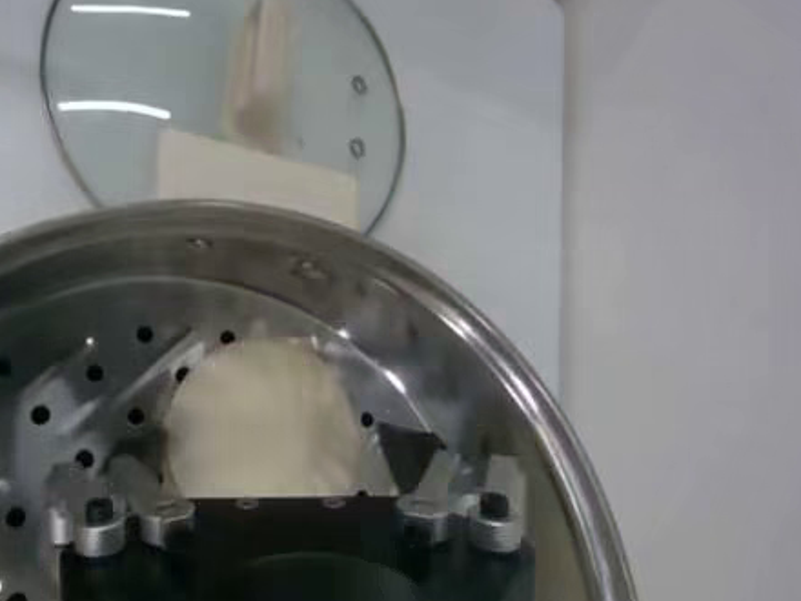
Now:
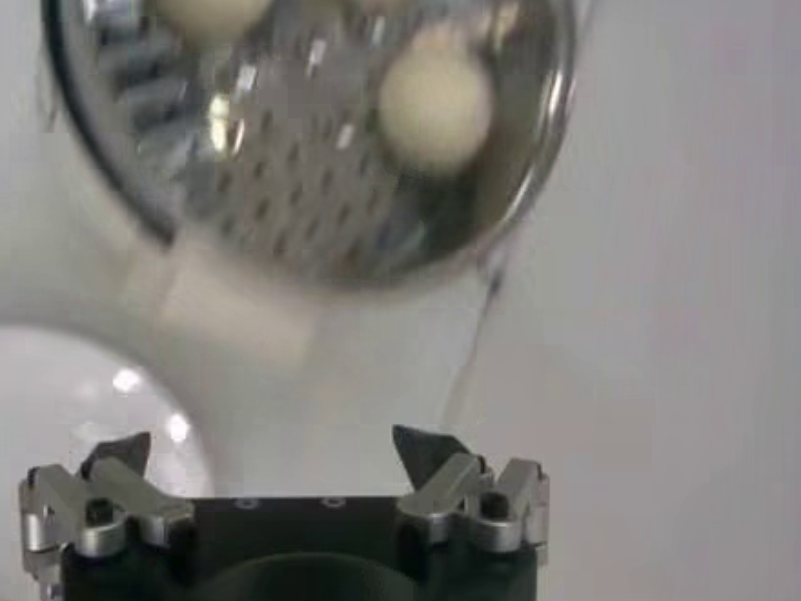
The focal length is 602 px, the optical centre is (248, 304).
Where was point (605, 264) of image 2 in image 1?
out of view
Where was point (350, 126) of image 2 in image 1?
out of view
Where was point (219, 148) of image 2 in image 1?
out of view
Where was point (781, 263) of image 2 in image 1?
out of view
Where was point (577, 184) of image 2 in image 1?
[627, 465]
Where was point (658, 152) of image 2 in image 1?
[725, 420]
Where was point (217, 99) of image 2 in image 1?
out of view
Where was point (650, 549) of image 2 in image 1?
out of view
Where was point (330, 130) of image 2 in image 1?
out of view
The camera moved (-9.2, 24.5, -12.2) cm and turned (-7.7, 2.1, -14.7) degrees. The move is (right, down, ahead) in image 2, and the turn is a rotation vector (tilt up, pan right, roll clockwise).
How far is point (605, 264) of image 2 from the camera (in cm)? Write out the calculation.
Same point in image 1: out of view, so can't triangulate
Estimated depth ≈ 54.7 cm
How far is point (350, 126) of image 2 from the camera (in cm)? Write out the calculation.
Same point in image 1: out of view, so can't triangulate
Estimated depth ≈ 37.2 cm
